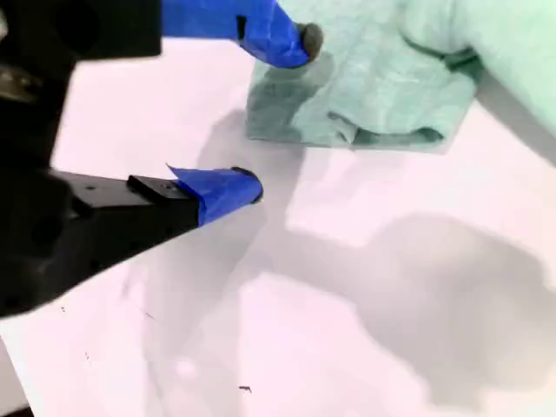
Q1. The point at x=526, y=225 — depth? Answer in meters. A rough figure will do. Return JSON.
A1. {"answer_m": 0.06}

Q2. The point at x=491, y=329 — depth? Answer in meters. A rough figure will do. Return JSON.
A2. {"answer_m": 0.07}

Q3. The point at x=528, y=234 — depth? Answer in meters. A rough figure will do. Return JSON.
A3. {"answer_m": 0.06}

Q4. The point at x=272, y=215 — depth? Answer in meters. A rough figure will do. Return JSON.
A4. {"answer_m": 0.09}

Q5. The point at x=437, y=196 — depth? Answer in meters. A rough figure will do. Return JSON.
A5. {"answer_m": 0.07}

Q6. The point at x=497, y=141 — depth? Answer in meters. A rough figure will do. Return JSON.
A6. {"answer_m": 0.06}

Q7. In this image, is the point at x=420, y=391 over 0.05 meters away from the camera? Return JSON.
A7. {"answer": true}

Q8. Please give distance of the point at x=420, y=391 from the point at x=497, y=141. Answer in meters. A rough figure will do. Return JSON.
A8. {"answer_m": 0.05}

